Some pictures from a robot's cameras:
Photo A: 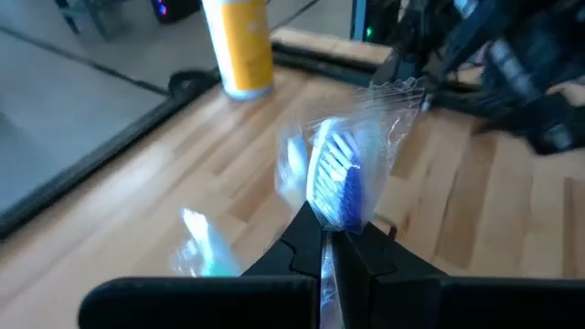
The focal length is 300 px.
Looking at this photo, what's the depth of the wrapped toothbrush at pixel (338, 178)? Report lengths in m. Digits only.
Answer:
0.087
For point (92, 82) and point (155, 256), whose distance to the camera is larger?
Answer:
point (92, 82)
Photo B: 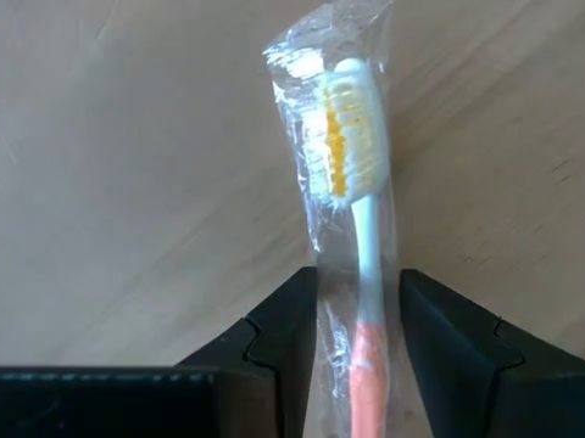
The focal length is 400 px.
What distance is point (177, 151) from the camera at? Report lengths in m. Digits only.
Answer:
0.116
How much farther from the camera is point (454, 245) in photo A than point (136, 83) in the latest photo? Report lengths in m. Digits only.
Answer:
0.255
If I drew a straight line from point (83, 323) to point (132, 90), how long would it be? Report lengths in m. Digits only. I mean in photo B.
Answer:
0.073
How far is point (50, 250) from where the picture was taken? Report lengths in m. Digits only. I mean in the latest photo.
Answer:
0.123
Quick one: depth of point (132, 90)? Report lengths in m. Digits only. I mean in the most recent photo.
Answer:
0.113
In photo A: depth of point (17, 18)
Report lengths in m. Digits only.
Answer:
3.529
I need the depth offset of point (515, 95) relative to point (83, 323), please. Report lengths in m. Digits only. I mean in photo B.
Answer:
-0.021
